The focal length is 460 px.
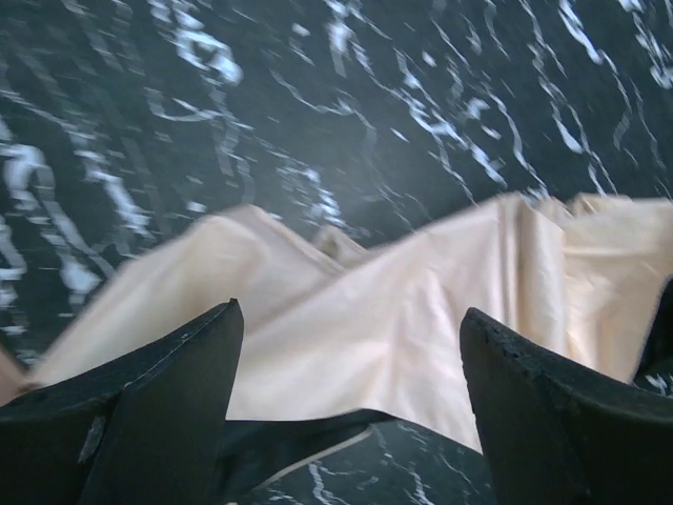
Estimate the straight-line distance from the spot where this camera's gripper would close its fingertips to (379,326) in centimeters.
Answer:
10.7

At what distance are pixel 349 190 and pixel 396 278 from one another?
8.6 centimetres

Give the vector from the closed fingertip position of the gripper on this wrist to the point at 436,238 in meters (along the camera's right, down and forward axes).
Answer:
(0.049, -0.027, 0.088)

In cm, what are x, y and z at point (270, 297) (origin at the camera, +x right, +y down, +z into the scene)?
(-3.6, 2.5, 25.2)

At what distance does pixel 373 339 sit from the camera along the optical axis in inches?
9.99

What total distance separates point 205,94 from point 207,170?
1.93 inches

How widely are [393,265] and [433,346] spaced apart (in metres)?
0.052

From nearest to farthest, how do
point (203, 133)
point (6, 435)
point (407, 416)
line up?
point (6, 435) → point (407, 416) → point (203, 133)

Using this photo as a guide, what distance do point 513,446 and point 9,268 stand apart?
291 mm

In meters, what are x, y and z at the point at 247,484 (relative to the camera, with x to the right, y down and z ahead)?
(-0.056, 0.147, 0.287)

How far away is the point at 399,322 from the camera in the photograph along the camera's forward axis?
252 mm

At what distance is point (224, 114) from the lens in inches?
11.57

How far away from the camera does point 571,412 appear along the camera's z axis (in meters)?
0.068

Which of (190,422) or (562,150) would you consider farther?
(562,150)

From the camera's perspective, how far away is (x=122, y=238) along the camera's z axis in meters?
0.282

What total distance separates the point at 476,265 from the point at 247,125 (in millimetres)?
169

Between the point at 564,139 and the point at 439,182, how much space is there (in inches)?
4.20

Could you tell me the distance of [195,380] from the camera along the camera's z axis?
104mm

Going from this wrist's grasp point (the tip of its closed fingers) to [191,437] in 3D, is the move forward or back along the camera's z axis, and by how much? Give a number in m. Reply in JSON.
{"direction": "back", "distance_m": 0.046}

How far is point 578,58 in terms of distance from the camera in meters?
0.338

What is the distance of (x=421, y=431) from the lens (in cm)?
30.8

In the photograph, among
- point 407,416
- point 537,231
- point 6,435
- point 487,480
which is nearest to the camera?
point 6,435

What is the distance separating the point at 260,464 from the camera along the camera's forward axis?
28.7 cm

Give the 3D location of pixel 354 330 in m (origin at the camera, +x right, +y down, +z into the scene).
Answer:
(0.010, 0.043, 0.248)

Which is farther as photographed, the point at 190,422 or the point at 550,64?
the point at 550,64

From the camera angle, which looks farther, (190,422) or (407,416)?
(407,416)

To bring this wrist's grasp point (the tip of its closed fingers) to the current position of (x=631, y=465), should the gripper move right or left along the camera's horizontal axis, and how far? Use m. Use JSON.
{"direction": "right", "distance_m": 0.033}
